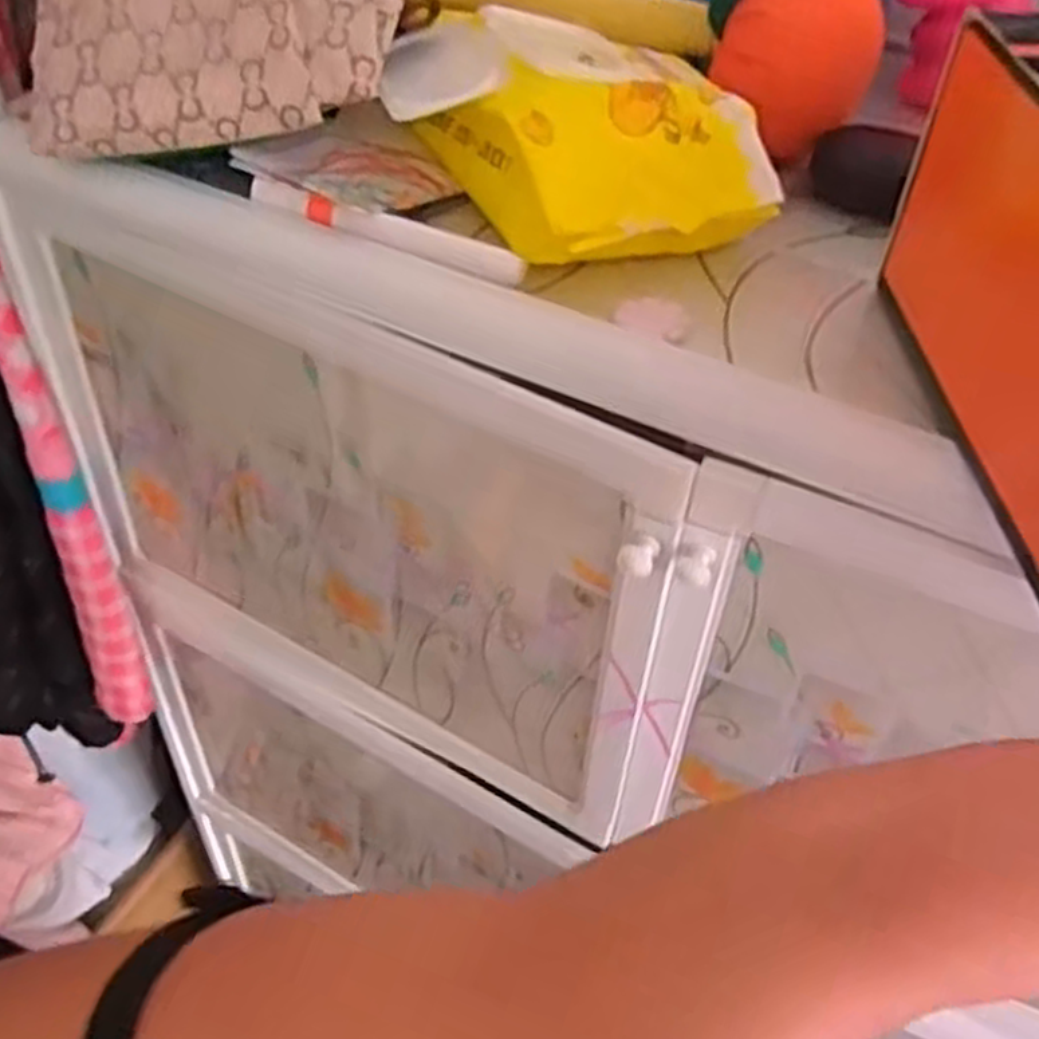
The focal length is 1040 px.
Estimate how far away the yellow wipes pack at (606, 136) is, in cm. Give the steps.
Opposite edges: (379, 88), (775, 215)
Real size ≈ 17.5 cm
Size in pixels = sqrt((775 - 379)^2 + (215 - 88)^2) = 416 px
Depth = focal length * real size / size in pixels = 1040 * 17.5 / 416 = 43.8 cm
